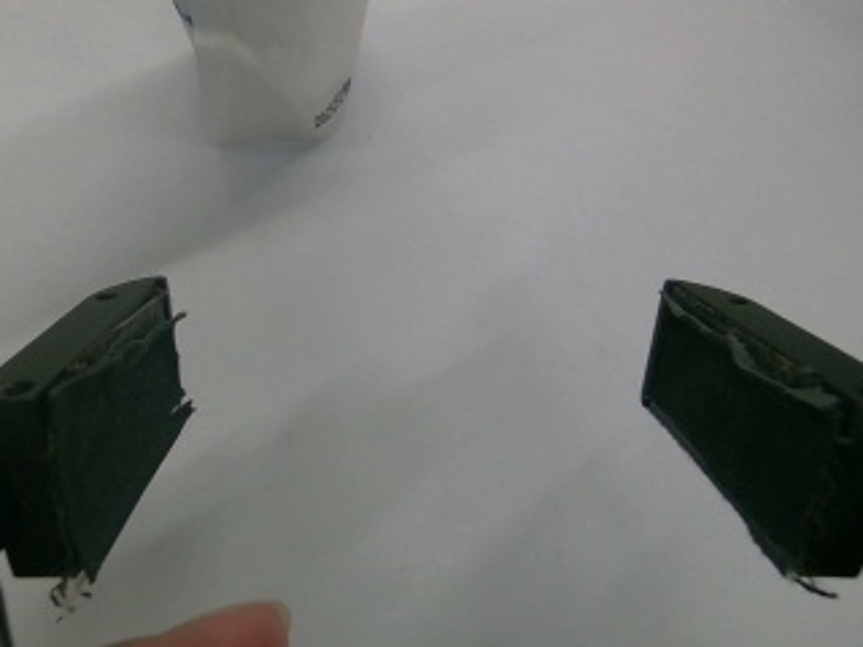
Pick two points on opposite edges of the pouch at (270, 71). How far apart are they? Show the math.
Real span ≈ 4.2 cm
Edge pixels: (198, 71), (354, 71)
Span in pixels = 354 - 198 = 156 px
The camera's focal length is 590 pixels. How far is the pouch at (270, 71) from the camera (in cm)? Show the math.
Distance from the camera = focal length * real span / span in pixels = 590 * 4.2 / 156 = 15.9 cm
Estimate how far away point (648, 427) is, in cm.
14.0
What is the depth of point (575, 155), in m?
0.184
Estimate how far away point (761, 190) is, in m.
0.185
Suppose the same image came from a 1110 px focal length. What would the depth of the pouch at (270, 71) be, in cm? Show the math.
Distance from the camera = focal length * real span / span in pixels = 1110 * 4.2 / 156 = 29.9 cm
